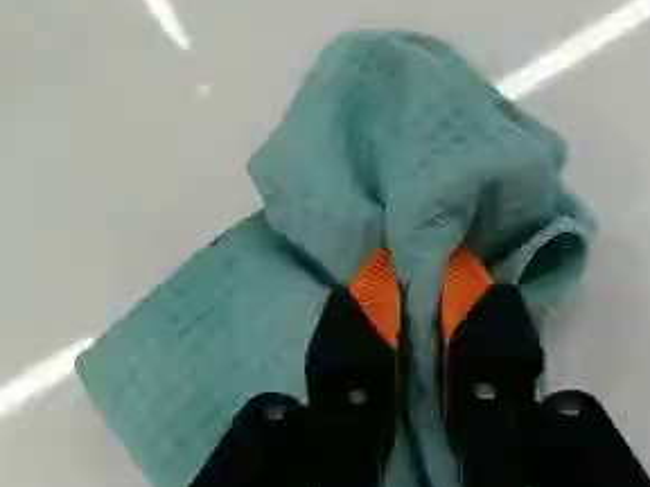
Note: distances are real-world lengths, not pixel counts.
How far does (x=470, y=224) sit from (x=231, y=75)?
0.549ft

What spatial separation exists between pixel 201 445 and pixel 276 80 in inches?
6.22

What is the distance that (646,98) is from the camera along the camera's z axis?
0.205 m

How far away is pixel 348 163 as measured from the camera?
16.6 centimetres

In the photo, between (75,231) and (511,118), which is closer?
(511,118)

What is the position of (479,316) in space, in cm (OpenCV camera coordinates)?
(3.6, 1.7, 12.5)

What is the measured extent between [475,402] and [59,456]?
0.188m

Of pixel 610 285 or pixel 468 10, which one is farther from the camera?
pixel 468 10

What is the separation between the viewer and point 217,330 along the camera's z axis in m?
0.204

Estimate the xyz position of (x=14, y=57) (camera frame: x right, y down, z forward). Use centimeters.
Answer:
(-16.2, -10.0, 30.4)

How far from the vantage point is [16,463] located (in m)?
0.249

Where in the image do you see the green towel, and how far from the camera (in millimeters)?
[409,147], 149 millimeters

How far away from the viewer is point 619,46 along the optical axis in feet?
0.699

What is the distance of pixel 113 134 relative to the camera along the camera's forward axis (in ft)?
0.904

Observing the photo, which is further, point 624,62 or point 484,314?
point 624,62

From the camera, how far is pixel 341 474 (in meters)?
0.115

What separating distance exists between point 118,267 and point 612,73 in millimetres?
234

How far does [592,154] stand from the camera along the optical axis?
20.7cm
